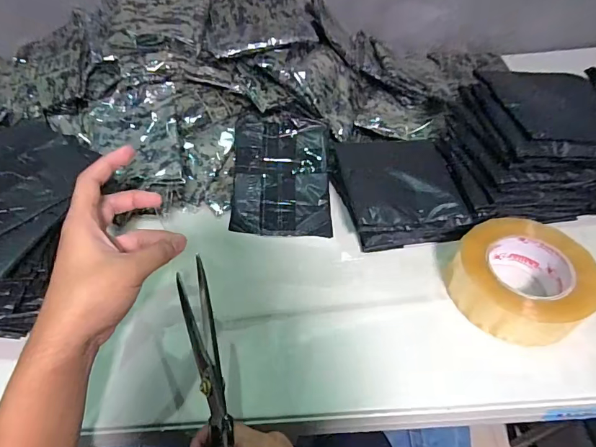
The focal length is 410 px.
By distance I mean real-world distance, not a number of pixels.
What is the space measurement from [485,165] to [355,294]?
8.22 inches

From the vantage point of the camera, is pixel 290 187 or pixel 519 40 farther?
pixel 519 40

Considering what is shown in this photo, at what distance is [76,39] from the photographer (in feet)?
1.931

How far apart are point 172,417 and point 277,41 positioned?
0.468 metres

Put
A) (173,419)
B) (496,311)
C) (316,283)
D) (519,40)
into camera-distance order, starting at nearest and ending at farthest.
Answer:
1. (173,419)
2. (496,311)
3. (316,283)
4. (519,40)

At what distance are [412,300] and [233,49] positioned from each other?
0.390 meters

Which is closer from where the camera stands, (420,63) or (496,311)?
(496,311)

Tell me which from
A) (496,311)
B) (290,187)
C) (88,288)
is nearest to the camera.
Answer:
(88,288)

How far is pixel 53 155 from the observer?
0.450 metres

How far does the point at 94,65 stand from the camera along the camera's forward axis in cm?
57.4

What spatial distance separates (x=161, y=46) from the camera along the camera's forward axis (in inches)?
20.74

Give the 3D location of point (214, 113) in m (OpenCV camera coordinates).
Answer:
(-0.121, -0.155, 0.579)

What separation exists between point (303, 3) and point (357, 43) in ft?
0.371

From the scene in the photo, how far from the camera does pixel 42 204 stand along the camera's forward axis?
0.402 m

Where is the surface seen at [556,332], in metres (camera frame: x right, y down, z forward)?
(0.244, 0.107, 0.425)

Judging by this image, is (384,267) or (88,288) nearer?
(88,288)

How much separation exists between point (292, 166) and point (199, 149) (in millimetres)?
131

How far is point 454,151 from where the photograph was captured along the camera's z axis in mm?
550

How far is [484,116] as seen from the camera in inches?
20.29

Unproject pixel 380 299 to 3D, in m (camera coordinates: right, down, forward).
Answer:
(0.092, 0.090, 0.487)

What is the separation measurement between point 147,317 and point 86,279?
169 millimetres

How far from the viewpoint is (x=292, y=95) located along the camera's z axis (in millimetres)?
577

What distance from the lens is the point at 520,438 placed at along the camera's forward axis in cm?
104.5
